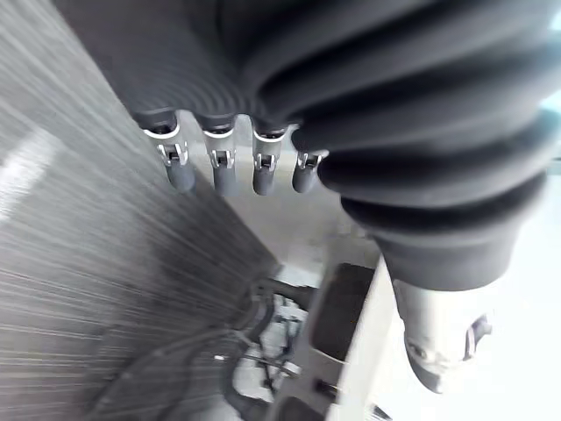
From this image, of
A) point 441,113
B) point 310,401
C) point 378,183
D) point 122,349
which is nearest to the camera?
point 441,113

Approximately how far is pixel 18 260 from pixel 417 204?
2.587 ft

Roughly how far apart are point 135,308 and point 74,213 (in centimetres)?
35.4

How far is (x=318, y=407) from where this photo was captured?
18.73 inches

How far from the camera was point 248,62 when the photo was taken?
0.065 meters

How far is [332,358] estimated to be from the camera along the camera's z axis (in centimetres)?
50.9

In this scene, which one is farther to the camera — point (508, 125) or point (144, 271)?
point (144, 271)

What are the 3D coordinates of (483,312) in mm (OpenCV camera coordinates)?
(140, 67, 190)

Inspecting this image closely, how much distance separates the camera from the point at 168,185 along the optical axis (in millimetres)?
838

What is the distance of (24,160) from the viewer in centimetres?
54.2

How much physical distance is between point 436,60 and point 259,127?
0.377 ft

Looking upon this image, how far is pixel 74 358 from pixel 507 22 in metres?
0.988

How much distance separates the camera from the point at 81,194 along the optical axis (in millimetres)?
645

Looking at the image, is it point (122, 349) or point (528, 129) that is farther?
point (122, 349)

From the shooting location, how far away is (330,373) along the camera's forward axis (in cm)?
49.8

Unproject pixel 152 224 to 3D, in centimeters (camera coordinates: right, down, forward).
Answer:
(-41.7, 1.6, 81.8)

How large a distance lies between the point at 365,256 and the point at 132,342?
78.8cm

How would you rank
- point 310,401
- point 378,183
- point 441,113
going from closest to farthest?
1. point 441,113
2. point 378,183
3. point 310,401

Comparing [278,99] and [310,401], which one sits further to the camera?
[310,401]

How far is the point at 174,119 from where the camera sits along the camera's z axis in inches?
5.21

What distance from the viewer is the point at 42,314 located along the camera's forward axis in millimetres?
625

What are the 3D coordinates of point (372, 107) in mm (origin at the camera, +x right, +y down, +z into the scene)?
(21, -28, 66)

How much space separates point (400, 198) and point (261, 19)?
0.068 m
